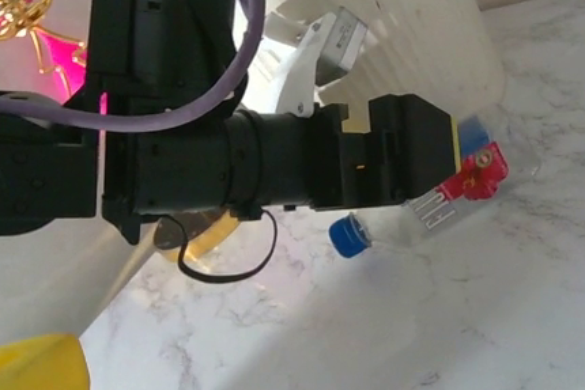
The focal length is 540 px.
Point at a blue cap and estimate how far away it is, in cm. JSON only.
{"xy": [348, 237], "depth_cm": 41.7}
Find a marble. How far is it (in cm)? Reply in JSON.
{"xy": [457, 358], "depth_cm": 31.7}
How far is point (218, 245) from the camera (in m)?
0.590
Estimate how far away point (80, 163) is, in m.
0.235
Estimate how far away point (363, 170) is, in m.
0.303
